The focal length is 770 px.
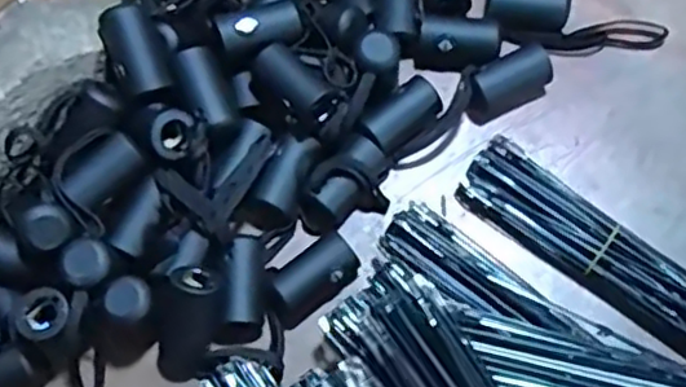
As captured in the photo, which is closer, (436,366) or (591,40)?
(436,366)

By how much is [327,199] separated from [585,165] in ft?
0.635

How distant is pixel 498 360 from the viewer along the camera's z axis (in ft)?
1.531

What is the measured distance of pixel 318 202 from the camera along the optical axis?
538 mm

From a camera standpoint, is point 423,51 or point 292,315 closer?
point 292,315

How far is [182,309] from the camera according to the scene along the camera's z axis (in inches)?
20.72

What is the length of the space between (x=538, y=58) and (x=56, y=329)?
1.242 ft

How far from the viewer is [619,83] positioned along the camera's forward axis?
58.4cm

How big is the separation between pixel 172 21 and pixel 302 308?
22.1 centimetres

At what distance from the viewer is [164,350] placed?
1.736 ft

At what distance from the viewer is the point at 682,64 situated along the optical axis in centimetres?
58.3

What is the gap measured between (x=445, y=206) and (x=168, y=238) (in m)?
0.194

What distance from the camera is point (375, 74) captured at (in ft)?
1.790

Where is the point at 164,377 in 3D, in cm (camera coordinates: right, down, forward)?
(-12.2, 12.6, 53.4)

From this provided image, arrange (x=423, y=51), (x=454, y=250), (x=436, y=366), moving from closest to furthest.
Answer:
(x=436, y=366), (x=454, y=250), (x=423, y=51)

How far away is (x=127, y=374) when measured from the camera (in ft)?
1.760

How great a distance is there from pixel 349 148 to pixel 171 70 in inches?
5.35

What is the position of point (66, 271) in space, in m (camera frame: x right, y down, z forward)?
(-0.169, 0.048, 0.482)

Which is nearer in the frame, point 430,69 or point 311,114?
point 311,114

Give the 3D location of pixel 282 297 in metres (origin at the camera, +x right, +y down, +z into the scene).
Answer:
(-0.041, 0.070, 0.521)

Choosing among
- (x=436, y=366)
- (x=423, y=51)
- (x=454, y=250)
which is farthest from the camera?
(x=423, y=51)

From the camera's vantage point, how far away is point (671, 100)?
0.577 m

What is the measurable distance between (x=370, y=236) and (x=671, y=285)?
206 millimetres
